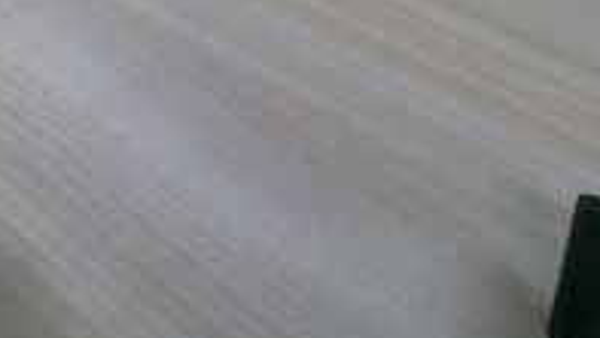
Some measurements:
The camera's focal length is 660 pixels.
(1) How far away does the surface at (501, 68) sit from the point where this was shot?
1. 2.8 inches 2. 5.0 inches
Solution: 2
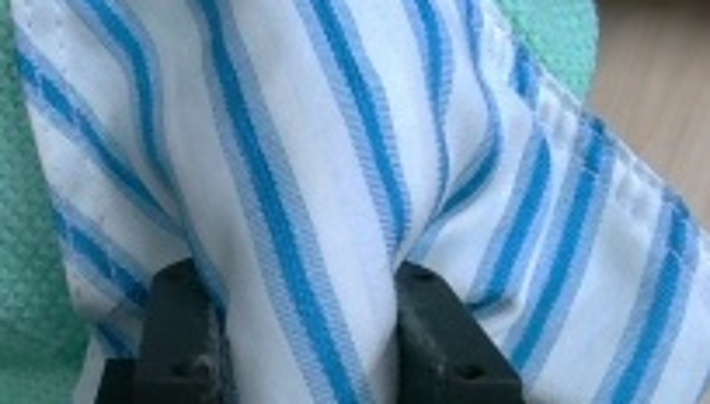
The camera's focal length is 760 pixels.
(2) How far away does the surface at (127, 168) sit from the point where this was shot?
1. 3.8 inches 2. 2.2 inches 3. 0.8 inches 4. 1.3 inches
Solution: 1
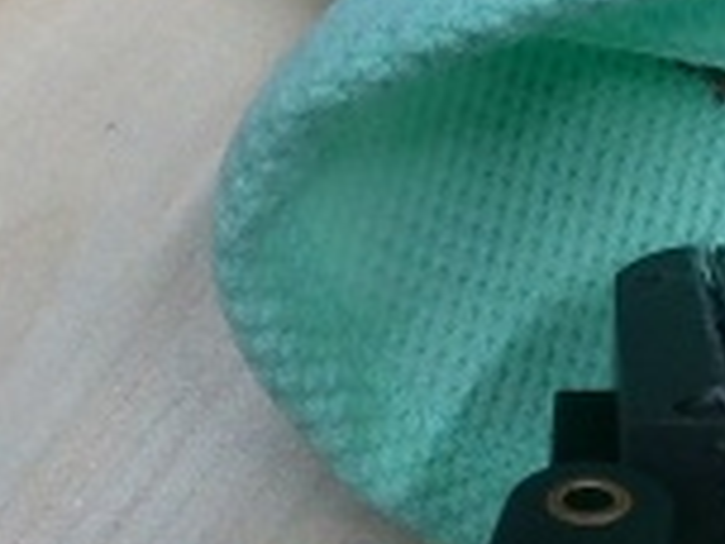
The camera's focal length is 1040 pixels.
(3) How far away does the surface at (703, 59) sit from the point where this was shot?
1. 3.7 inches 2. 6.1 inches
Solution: 1
